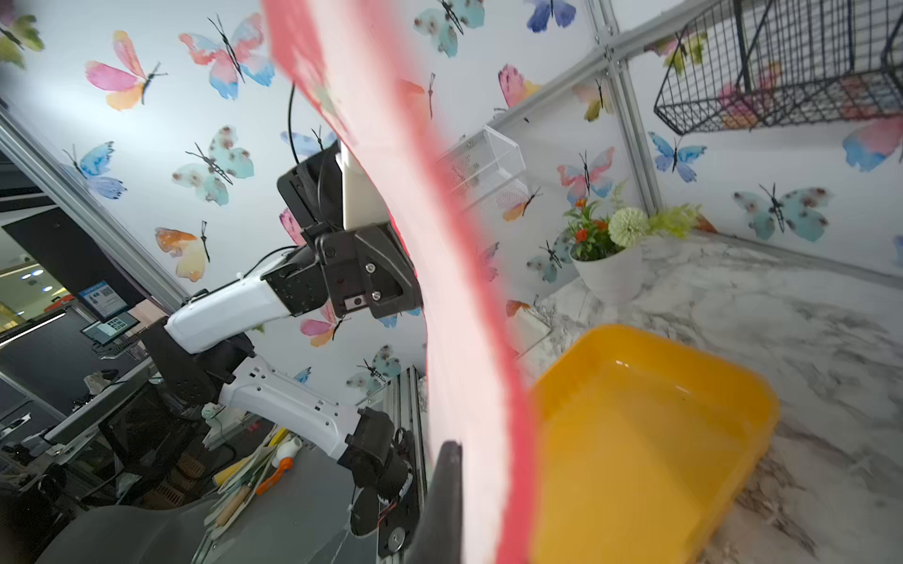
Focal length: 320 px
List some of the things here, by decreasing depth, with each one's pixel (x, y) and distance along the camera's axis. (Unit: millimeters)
white potted plant: [605, 253]; 599 mm
yellow plastic tray: [648, 440]; 411 mm

